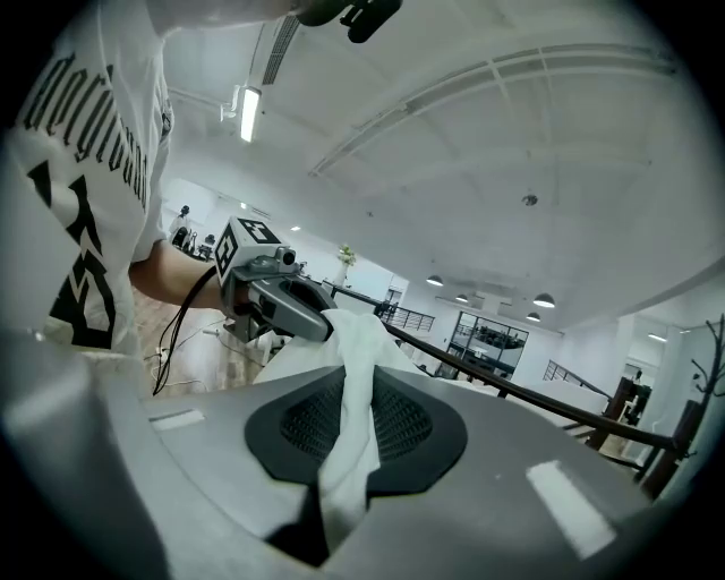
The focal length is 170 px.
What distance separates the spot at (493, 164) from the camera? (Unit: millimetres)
1856 millimetres
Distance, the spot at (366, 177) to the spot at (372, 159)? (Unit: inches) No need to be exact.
24 inches
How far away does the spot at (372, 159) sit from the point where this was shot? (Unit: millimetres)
2739 millimetres
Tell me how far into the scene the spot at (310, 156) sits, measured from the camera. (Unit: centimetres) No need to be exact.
303 centimetres
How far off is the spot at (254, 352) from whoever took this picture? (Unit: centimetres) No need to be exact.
209 centimetres
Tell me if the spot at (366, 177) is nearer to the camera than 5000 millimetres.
yep
